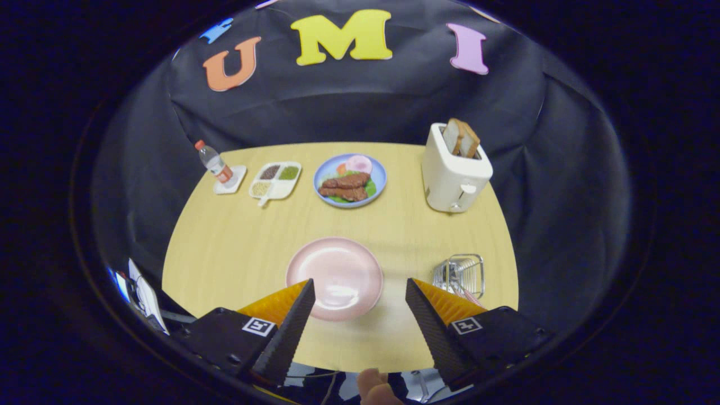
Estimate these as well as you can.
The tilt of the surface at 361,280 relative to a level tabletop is 6 deg.
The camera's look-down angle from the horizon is 55 deg.
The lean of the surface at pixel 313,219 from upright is 90 deg.
